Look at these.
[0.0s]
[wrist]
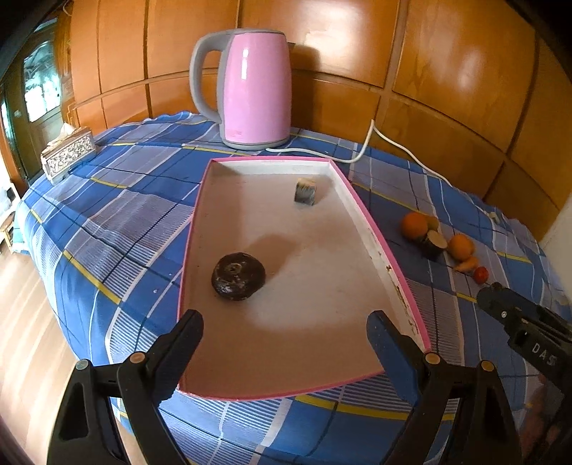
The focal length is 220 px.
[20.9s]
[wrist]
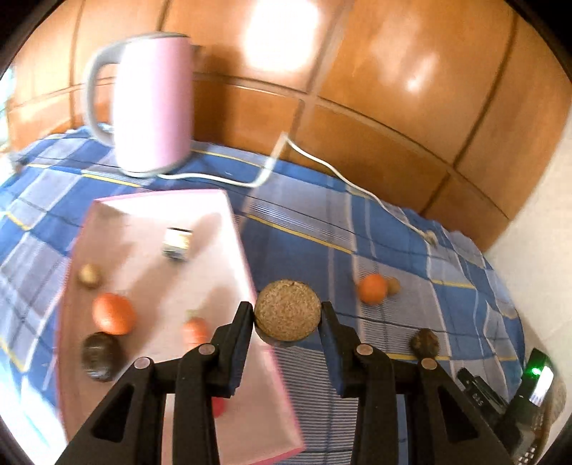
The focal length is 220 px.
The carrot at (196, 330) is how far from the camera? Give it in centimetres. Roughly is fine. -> Approximately 16 centimeters.
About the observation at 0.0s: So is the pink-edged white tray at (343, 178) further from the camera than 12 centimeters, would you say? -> Yes
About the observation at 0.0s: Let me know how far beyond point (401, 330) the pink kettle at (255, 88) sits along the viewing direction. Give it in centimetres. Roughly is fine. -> 12 centimeters behind.
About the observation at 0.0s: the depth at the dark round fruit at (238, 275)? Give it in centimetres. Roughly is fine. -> The depth is 17 centimeters.
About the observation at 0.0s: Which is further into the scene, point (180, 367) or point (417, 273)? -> Point (417, 273) lies farther out.
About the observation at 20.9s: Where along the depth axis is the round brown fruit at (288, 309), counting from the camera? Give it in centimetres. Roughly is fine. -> It's about 11 centimeters away.
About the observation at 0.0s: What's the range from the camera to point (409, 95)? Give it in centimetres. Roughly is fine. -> Its depth is about 35 centimeters.
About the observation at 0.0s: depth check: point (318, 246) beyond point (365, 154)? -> No
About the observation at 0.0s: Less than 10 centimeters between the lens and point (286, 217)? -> No
